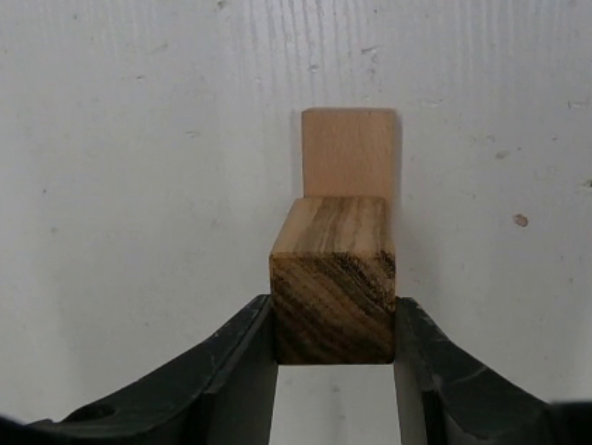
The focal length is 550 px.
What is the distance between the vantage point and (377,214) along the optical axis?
0.161 m

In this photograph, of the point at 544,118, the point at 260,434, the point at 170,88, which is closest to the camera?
the point at 260,434

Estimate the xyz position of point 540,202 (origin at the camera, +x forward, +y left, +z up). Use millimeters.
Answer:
(185, -86, 7)

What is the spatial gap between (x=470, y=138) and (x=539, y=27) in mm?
41

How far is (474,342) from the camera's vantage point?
204 millimetres

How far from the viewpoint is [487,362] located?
20.5cm

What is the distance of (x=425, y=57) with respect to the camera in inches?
7.11

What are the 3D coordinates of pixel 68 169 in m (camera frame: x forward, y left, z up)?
(0.215, 0.084, 0.019)

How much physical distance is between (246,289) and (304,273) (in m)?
0.088

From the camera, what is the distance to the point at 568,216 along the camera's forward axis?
0.185m

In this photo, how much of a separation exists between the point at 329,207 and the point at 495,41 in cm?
7.7

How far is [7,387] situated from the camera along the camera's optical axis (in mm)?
248

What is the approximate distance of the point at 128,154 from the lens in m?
0.209

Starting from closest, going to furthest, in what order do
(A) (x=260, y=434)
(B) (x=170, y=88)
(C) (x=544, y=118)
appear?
1. (A) (x=260, y=434)
2. (C) (x=544, y=118)
3. (B) (x=170, y=88)

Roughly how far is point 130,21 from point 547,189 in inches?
6.07

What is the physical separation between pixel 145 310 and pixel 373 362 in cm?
11.9

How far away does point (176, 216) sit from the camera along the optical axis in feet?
0.697

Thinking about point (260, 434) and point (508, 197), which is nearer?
point (260, 434)

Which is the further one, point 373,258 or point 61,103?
point 61,103

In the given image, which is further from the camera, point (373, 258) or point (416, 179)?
point (416, 179)

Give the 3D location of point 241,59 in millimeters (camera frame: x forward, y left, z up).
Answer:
(192, 18, 55)

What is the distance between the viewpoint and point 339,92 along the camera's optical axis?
0.620 ft

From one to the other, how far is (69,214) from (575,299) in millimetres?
194
